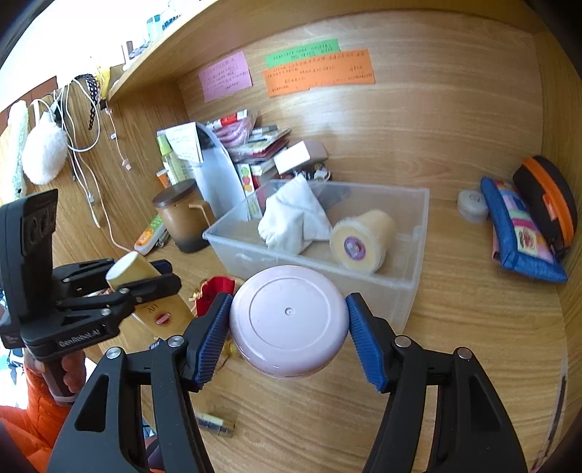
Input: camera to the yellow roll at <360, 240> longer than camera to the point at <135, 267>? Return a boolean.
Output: True
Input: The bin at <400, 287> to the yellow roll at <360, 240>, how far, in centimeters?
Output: My estimate is 8.9 cm.
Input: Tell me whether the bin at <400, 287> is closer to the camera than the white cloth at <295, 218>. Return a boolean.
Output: True
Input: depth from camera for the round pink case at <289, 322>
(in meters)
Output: Maybe 0.097 m.
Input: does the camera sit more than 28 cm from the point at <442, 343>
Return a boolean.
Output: False
